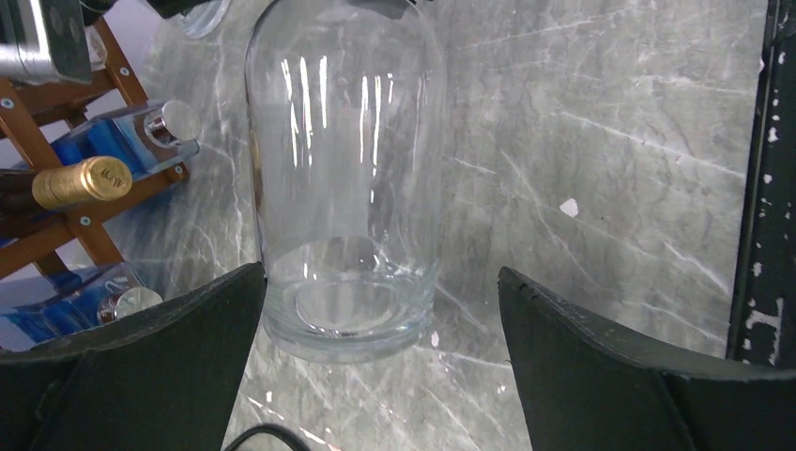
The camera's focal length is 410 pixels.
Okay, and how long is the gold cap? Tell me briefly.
around 6.8 centimeters
